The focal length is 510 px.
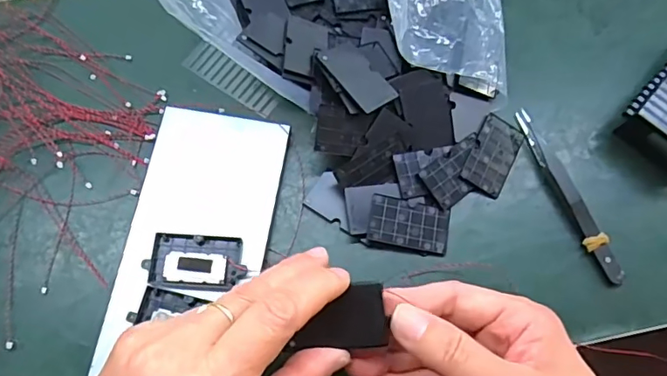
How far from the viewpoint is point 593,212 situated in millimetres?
309

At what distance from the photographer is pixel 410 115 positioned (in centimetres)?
31.9

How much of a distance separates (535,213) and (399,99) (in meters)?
0.11

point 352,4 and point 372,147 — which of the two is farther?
point 352,4

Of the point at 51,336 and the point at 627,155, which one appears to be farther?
the point at 627,155

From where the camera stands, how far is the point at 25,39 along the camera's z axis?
344mm

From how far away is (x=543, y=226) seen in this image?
313 millimetres

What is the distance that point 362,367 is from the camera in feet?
0.80

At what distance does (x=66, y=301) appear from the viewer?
29.3cm

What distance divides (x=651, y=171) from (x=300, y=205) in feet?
0.74

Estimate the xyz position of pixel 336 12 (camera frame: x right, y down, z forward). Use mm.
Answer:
(2, -122, 354)

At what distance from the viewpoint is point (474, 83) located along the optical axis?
0.32 m

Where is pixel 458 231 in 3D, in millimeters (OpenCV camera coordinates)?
(76, 26, 309)

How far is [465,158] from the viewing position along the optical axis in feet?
1.04

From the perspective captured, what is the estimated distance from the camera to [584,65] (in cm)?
34.9

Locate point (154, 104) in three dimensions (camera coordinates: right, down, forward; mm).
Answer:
(-117, -54, 330)

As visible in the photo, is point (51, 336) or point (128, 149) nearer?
point (51, 336)

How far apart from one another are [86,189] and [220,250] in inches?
3.81

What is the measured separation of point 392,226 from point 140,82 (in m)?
0.19

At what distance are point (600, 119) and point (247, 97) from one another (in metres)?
0.23

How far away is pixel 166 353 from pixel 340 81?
0.605 feet

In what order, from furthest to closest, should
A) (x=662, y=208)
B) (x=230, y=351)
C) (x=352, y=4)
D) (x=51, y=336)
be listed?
(x=352, y=4) > (x=662, y=208) > (x=51, y=336) > (x=230, y=351)

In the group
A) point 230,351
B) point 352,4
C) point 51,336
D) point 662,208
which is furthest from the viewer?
point 352,4
